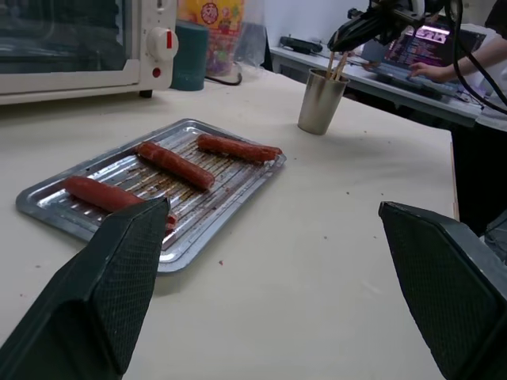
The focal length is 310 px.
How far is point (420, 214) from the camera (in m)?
0.08
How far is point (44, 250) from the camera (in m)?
0.18
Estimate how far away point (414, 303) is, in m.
0.08
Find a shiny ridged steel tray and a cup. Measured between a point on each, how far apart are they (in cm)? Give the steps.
Shiny ridged steel tray: pixel (203, 211), depth ~ 24.6 cm
Cup: pixel (325, 93), depth ~ 44.1 cm
Offset across the image ~ 21.3 cm
Depth offset = 44.1 - 24.6 = 19.5 cm
Distance = sqrt(offset across the image**2 + depth offset**2) = sqrt(21.3**2 + 19.5**2) = 28.9 cm
